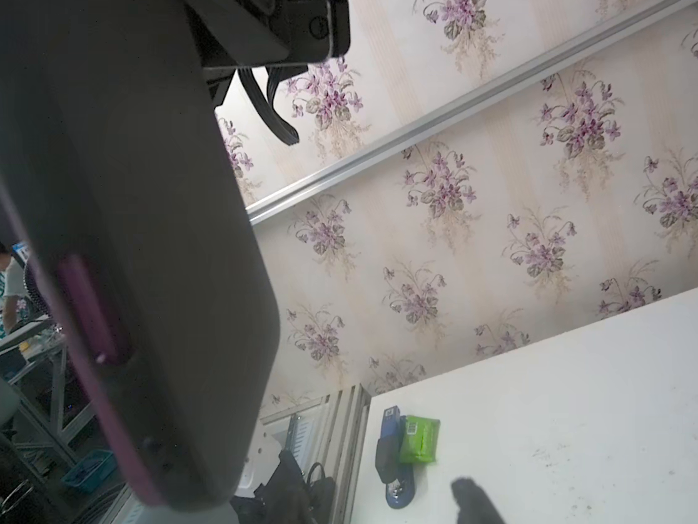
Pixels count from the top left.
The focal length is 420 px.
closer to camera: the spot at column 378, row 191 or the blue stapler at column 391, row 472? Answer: blue stapler at column 391, row 472
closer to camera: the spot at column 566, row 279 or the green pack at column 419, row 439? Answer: green pack at column 419, row 439
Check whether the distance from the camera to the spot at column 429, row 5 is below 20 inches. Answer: No.
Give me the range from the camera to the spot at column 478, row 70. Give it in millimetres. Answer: 622
